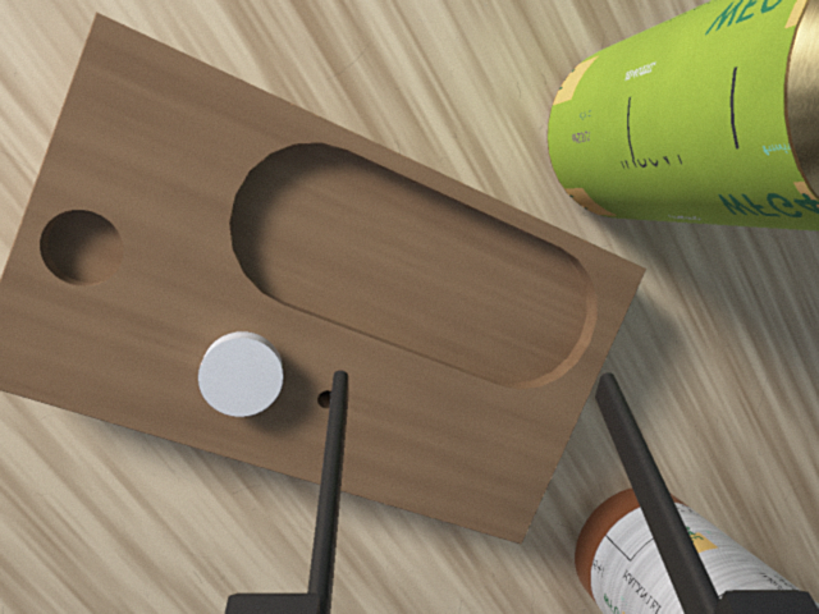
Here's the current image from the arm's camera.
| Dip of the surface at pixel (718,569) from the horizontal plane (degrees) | 90 |
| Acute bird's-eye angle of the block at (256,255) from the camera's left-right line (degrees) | 23 |
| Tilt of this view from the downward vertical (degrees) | 16 |
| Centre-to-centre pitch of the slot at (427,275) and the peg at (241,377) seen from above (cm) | 6.9 |
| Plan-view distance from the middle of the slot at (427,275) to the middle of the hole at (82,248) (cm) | 10.8 |
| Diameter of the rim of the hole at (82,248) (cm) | 2.3 |
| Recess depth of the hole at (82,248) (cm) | 0.7 |
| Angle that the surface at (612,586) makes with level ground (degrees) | 90 |
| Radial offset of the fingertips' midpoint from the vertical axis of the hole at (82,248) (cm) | 10.8 |
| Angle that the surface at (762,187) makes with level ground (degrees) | 90 |
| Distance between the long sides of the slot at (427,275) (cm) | 5.4 |
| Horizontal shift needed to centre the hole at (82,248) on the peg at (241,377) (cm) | 6.0 |
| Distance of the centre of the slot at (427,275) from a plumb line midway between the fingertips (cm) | 2.0 |
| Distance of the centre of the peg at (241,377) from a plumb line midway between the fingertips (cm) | 6.0 |
